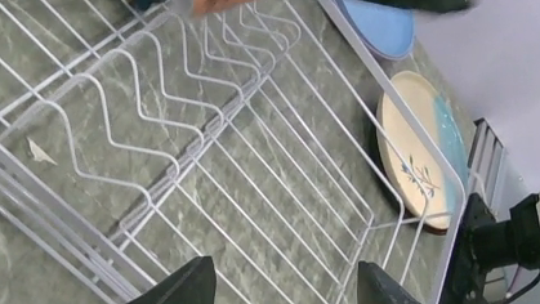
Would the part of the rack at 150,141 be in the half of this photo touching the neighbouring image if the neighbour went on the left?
Yes
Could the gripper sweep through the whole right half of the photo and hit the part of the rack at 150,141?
No
